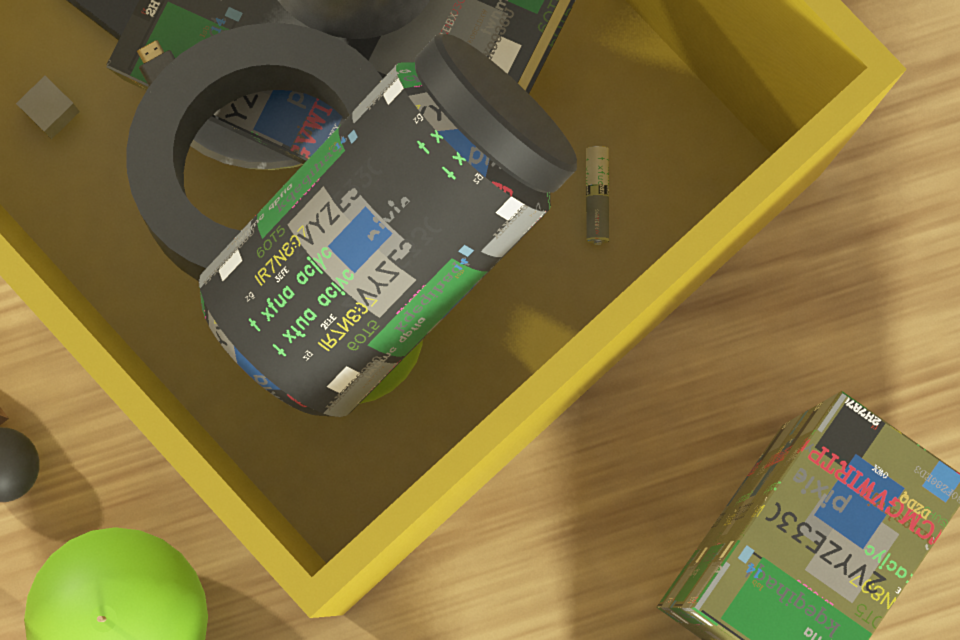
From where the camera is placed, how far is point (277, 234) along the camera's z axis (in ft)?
2.88

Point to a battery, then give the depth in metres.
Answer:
[597, 194], 1.078 metres

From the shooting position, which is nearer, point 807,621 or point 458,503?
point 807,621

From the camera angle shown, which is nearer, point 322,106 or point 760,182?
point 760,182

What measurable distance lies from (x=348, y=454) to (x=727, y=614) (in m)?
0.24

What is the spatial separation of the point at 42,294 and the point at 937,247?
17.21 inches

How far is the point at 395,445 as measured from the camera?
3.523 ft

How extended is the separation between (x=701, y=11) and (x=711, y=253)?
0.15 metres

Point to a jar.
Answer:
(385,228)

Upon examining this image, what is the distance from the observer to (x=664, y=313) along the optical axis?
3.380 ft

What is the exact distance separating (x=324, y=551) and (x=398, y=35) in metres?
0.24

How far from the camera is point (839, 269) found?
3.568ft

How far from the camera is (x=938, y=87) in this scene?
1.10 meters

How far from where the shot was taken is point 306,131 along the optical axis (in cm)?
100.9

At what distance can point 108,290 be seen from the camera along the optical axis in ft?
3.55

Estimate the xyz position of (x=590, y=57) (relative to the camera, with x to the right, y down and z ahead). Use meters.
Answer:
(0.052, -0.123, 1.096)

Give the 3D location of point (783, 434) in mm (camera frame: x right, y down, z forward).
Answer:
(134, 51, 1034)

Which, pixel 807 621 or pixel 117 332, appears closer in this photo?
pixel 807 621

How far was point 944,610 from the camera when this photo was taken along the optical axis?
1069mm
